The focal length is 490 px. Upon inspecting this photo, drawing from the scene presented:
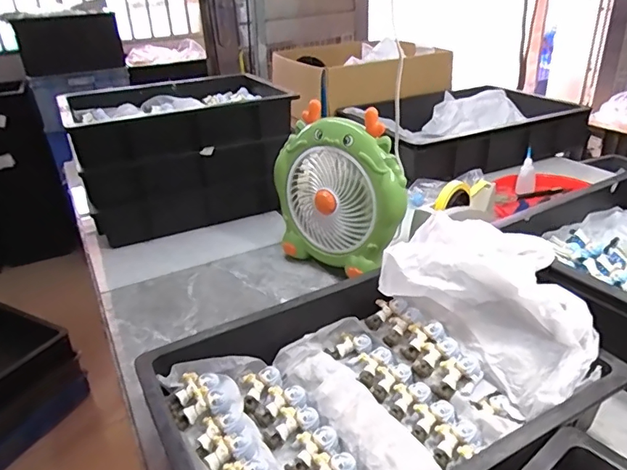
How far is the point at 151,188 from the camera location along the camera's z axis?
111.8 centimetres

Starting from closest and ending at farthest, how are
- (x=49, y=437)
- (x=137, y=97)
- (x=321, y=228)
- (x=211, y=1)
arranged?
1. (x=321, y=228)
2. (x=137, y=97)
3. (x=49, y=437)
4. (x=211, y=1)

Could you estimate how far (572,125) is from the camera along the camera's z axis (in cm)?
130.6

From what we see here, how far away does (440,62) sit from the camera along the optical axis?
5.367 ft

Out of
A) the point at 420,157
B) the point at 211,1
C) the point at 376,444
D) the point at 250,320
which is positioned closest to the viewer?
the point at 376,444

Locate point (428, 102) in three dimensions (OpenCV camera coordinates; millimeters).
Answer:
(399, -459, 1686)

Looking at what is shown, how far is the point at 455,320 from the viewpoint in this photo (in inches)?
25.04

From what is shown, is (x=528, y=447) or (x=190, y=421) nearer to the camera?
(x=528, y=447)

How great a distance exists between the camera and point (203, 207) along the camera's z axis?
118.4 centimetres

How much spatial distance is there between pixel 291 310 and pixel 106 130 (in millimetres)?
759

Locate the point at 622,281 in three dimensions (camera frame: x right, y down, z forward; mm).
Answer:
(417, 62, 656)

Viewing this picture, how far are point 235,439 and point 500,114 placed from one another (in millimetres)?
1333

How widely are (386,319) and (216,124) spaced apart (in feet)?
1.986

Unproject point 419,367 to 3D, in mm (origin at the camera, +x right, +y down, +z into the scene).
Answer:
(129, 162, 596)

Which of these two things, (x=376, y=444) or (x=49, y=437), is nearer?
(x=376, y=444)

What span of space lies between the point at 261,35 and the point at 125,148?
72.1cm

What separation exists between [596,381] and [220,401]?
0.391 meters

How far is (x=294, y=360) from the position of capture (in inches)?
24.60

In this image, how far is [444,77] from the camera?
1671 mm

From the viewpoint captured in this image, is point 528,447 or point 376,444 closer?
point 528,447

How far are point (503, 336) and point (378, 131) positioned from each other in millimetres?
348

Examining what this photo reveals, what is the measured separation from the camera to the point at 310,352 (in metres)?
0.631

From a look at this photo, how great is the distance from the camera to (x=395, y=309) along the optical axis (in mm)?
678
